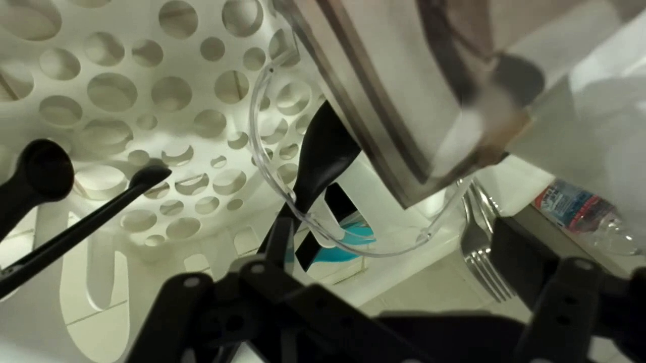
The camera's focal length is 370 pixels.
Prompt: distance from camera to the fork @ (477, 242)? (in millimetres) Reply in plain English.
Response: The depth of the fork @ (477, 242) is 267 millimetres.

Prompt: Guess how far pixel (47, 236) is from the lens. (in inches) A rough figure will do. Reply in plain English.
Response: The camera sees pixel (47, 236) at a depth of 7 inches.

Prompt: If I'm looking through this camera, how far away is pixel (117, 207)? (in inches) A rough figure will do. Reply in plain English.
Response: The camera is separated from pixel (117, 207) by 7 inches.

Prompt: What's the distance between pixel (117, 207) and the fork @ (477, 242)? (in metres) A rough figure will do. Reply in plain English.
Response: Taking depth into account, pixel (117, 207) and the fork @ (477, 242) are 0.23 metres apart.

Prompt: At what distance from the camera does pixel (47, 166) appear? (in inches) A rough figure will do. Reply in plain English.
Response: Seen from the camera, pixel (47, 166) lies at a depth of 7 inches.

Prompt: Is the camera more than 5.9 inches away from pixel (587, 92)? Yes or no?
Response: No.

